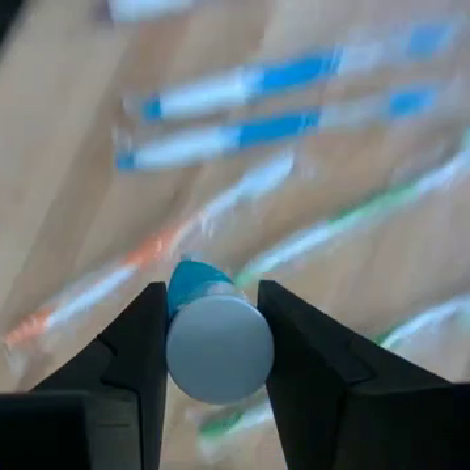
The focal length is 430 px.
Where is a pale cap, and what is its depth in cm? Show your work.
Pixel: (217, 347)
Edge pixels: (219, 295), (219, 403)
Size in pixels = 403 - 295 = 108 px
Physical size ≈ 2.2 cm
Distance = focal length × physical size / size in pixels = 430 × 2.2 / 108 = 8.8 cm
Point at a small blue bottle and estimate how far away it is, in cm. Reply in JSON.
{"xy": [200, 295], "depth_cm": 8.6}
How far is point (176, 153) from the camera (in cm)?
24.5
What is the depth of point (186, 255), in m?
0.239
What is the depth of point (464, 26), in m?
0.256
